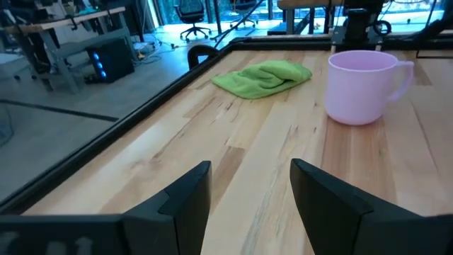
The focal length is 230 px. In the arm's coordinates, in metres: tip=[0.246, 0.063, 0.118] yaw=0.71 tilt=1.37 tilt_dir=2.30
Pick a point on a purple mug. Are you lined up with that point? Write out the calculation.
Purple mug: at (359, 86)
Spot straight below the gripper: below the picture
Offset right in the picture ≈ 0.156 m
Offset up in the picture ≈ 0.200 m
Picture right, in the arm's axes = (cos(yaw), sin(yaw)) = (cos(0.71), sin(0.71)) = (0.758, 0.652)
Picture up, in the arm's axes = (-sin(yaw), cos(yaw)) = (-0.652, 0.758)
Move = offset right × picture right + offset up × picture up = 0.156 × (0.758, 0.652) + 0.200 × (-0.652, 0.758) = (-0.012, 0.253) m
Target = tip + move = (0.246, 0.063) + (-0.012, 0.253) = (0.234, 0.316) m
Distance to move = √((-0.012)² + 0.253²) = 0.253 m
Lined up (within 0.02 m)? 0.253 ≥ 0.02, so no
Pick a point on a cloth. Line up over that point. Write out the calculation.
Cloth: at (264, 76)
Spot straight below the gripper: below the picture
Offset right in the picture ≈ 0.050 m
Offset up in the picture ≈ 0.350 m
Picture right, in the arm's axes = (cos(yaw), sin(yaw)) = (cos(0.71), sin(0.71)) = (0.758, 0.652)
Picture up, in the arm's axes = (-sin(yaw), cos(yaw)) = (-0.652, 0.758)
Move = offset right × picture right + offset up × picture up = 0.050 × (0.758, 0.652) + 0.350 × (-0.652, 0.758) = (-0.190, 0.298) m
Target = tip + move = (0.246, 0.063) + (-0.190, 0.298) = (0.056, 0.361) m
Distance to move = √((-0.190)² + 0.298²) = 0.353 m
Already lined up (within 0.02 m)? 0.353 ≥ 0.02, so no
